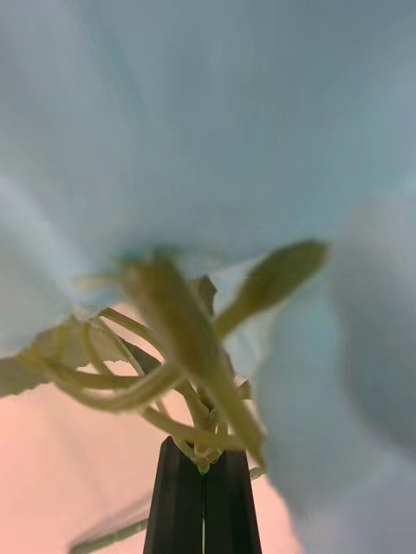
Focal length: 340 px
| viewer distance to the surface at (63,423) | 7.4 inches |
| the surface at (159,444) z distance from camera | 7.9 inches |
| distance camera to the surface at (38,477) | 7.6 inches |
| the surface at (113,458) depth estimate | 7.8 inches |
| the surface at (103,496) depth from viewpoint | 8.0 inches |
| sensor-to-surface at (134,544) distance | 8.5 inches |
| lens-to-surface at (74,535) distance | 8.1 inches |
